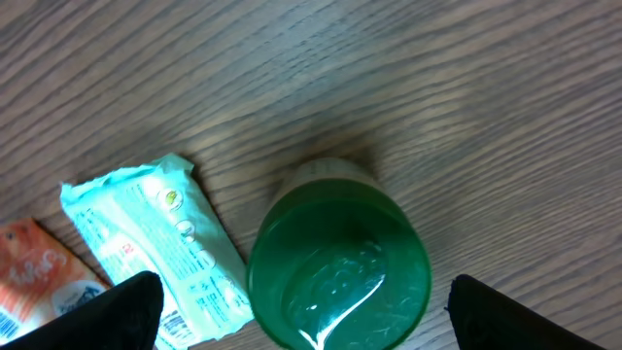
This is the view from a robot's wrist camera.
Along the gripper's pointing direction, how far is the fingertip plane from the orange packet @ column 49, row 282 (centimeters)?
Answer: 6.2
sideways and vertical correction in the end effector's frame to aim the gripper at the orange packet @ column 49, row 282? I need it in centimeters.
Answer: left by 14.7, down by 5.8
